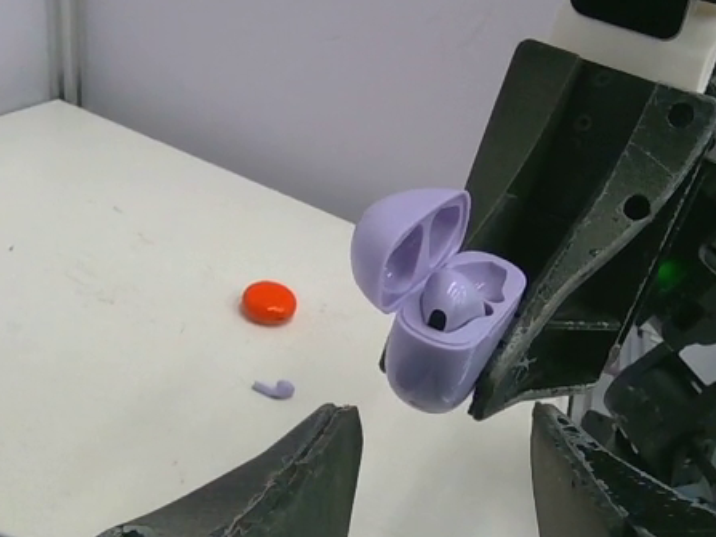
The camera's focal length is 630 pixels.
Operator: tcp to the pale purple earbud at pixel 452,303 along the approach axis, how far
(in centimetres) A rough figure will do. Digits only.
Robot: 1
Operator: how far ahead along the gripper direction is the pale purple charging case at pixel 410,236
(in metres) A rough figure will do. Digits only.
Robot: 0.03
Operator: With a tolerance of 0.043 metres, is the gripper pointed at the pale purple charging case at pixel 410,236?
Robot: yep
